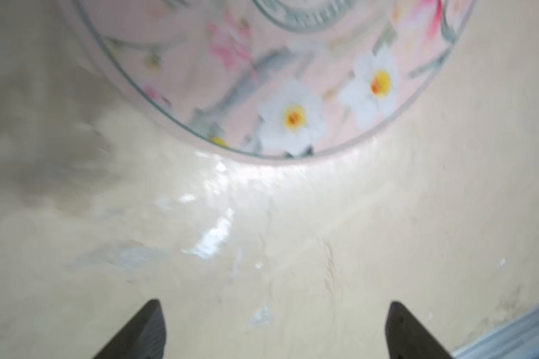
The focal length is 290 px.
**Question:** how much further forward from the fingertips to the round pink unicorn-printed coaster seen at (274, 22)
**Answer:** Approx. 0.060 m.

**Question:** You're looking through the wrist camera. How would you move to aim straight at the round pink unicorn-printed coaster seen at (274, 22)?
**Answer:** Left: 0.005 m / up: 0.080 m.

